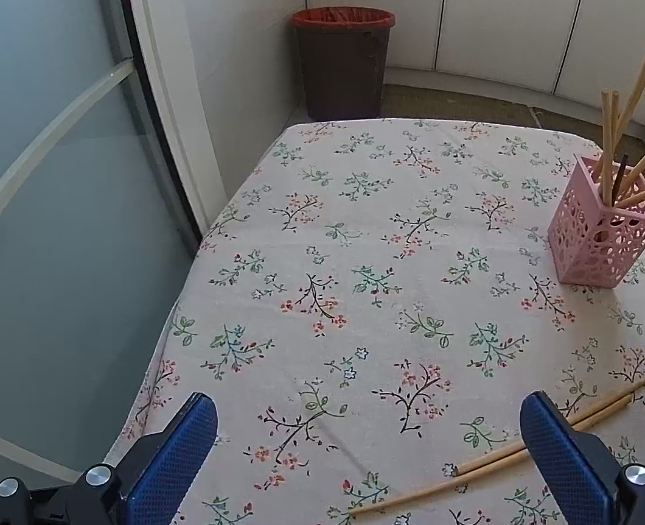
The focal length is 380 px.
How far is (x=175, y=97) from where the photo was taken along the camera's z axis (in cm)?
29.7

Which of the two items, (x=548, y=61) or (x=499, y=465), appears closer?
(x=499, y=465)

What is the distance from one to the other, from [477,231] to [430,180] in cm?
8.5

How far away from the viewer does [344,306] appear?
302 mm

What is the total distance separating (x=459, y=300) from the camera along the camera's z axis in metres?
0.30

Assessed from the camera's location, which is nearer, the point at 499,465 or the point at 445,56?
the point at 499,465

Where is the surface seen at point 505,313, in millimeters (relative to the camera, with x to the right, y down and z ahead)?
(152, 42, 285)

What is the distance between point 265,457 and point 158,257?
212 millimetres

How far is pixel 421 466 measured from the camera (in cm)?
21.5

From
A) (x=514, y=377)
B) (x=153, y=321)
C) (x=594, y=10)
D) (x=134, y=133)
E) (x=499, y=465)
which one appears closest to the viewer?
(x=499, y=465)

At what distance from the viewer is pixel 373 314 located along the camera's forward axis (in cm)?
29.5

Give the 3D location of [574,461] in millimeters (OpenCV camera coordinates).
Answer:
(58, 46, 63)

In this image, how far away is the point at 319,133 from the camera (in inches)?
18.65

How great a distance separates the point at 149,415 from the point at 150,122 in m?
0.23

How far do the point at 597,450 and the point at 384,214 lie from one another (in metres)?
0.32

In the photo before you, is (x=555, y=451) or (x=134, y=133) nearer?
(x=555, y=451)

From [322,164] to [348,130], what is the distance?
7.7cm

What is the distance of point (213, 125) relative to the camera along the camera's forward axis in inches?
23.88

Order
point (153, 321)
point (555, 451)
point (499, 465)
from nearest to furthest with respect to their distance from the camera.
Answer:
point (555, 451)
point (499, 465)
point (153, 321)

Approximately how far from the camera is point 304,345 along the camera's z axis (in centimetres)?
28.1

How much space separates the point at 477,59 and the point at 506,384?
1.09 meters

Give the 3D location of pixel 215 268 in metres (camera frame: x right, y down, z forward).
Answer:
(-0.099, 0.004, 0.338)

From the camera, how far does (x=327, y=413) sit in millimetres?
245
